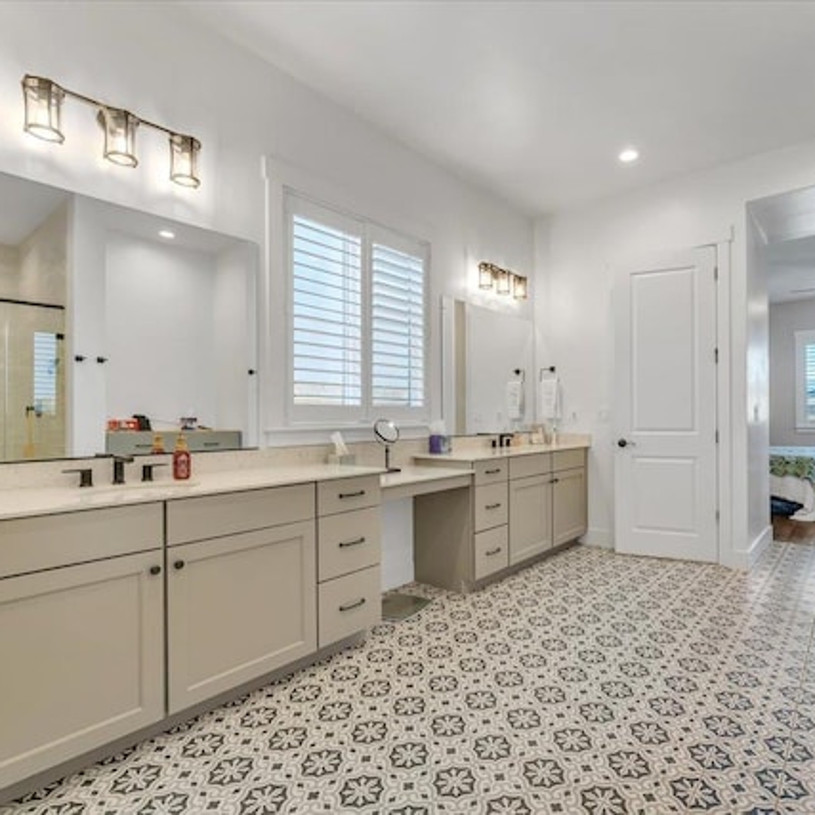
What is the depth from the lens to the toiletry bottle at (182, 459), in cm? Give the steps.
Edges: (182, 431), (182, 480)
True span parallel to the image plane ≈ 21.6 cm
Span in the image = 480 − 431 = 49 px
Focal length ≈ 560 px
Distance from the camera = focal length × true span / span in the image = 560 × 21.6 / 49 = 246.9 cm
